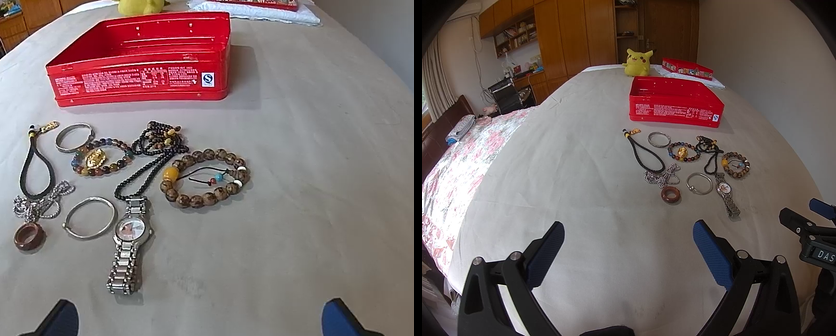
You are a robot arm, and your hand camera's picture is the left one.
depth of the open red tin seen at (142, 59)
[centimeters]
About 34.6 cm

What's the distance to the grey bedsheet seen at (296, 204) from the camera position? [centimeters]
About 25.2 cm

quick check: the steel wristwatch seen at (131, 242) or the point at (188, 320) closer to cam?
The point at (188, 320)

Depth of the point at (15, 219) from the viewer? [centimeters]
About 24.6 cm

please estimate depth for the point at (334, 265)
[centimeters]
About 20.7 cm

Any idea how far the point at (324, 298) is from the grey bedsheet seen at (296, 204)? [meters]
About 0.089 m

